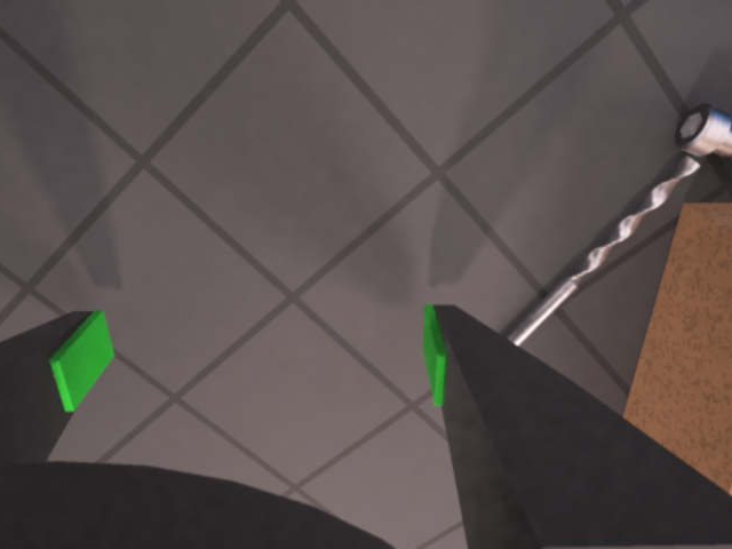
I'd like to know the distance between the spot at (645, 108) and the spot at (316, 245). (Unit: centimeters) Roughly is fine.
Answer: 7 cm
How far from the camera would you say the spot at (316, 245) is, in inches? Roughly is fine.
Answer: 5 in
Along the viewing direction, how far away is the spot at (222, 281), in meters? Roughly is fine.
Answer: 0.12 m
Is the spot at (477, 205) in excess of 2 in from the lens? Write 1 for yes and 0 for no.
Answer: 1
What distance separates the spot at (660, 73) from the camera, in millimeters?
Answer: 106 mm
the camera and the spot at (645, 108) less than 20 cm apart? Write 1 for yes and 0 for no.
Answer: 1
